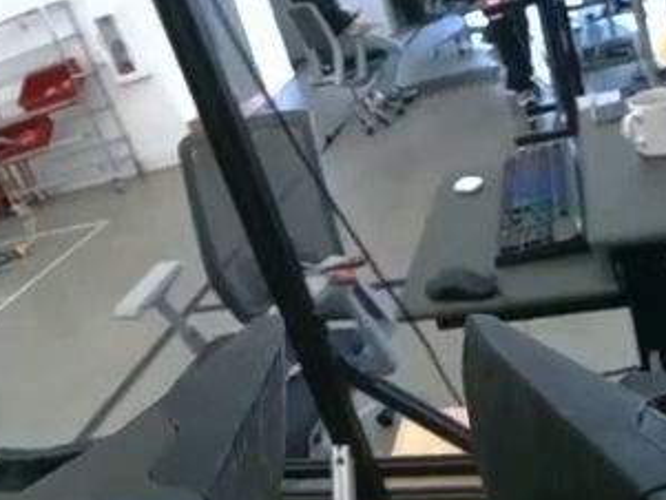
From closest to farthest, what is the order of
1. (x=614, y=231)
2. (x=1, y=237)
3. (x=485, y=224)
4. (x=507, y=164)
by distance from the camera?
1. (x=614, y=231)
2. (x=485, y=224)
3. (x=507, y=164)
4. (x=1, y=237)

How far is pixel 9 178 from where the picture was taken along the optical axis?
18.689 feet

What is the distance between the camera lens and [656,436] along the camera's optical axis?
70 millimetres

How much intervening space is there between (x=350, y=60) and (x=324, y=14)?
16.04 inches

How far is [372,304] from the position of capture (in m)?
1.832

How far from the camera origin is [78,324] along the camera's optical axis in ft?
12.835

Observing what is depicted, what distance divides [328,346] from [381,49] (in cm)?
490.6

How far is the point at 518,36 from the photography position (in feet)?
13.989

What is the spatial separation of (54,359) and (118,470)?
152.59 inches

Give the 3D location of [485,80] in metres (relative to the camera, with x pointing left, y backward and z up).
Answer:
(-1.104, -5.172, 1.233)

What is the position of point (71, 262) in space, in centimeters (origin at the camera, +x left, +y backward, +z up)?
(176.7, -479.3, -7.8)

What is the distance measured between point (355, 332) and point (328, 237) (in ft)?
0.846

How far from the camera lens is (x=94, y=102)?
219.71 inches

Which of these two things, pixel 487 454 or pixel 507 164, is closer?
pixel 487 454

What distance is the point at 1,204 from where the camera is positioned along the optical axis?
19.389 feet

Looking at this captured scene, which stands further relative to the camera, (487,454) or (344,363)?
(344,363)

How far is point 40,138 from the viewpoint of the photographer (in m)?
5.607

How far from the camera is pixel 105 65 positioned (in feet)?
17.986

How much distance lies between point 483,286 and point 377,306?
691mm

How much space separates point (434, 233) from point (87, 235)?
4212 millimetres

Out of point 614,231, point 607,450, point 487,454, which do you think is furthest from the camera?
point 614,231

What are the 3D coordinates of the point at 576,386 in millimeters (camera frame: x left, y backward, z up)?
(-27, -82, -15)

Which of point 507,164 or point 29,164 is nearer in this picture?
point 507,164
